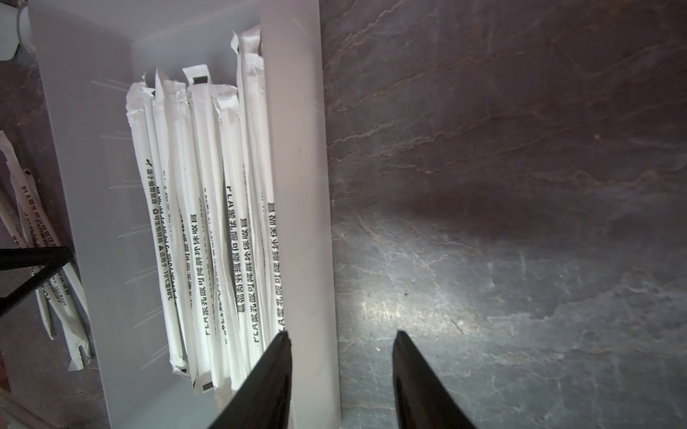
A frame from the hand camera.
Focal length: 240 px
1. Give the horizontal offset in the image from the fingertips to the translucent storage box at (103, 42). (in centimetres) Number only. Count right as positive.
-18.0
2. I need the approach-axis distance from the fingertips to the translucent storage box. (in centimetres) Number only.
15.2
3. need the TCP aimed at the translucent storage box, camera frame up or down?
up
